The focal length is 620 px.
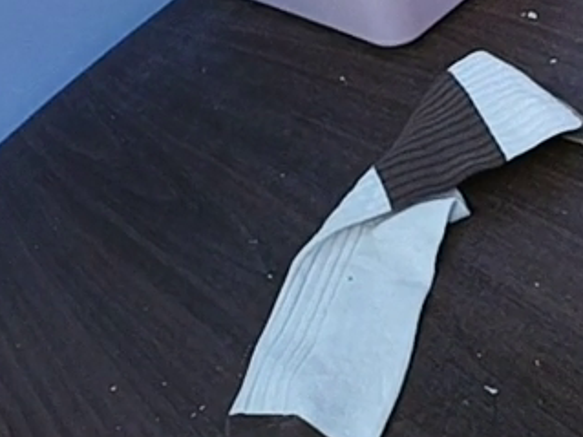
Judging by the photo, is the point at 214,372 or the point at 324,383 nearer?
the point at 324,383

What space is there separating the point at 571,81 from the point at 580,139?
0.179 feet

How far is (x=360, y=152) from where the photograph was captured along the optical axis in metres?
0.368

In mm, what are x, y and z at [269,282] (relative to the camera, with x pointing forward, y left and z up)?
(331, 12, -34)

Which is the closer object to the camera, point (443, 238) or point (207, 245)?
point (443, 238)

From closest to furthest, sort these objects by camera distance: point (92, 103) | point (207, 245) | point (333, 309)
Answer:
point (333, 309), point (207, 245), point (92, 103)

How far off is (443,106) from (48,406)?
281 millimetres

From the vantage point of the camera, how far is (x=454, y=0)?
415 millimetres

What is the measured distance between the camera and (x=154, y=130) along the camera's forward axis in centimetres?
46.2

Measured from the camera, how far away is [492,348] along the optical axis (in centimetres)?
26.2

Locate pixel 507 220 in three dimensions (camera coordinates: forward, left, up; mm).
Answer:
(301, -109, -2)

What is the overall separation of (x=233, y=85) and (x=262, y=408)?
0.266 metres

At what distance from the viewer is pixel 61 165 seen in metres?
0.482

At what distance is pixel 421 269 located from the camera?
0.296 m

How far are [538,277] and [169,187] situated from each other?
0.246 meters

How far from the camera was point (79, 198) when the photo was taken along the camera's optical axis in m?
0.444

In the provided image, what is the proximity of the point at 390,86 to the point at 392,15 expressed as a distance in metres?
0.049

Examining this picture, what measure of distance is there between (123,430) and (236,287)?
0.323 ft

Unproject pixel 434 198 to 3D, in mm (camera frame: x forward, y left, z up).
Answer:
(307, -72, 10)

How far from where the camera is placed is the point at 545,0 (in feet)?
1.311

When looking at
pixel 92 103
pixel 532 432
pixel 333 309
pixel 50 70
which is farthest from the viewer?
pixel 50 70

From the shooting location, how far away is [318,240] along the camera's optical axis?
12.40 inches

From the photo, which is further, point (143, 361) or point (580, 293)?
point (143, 361)
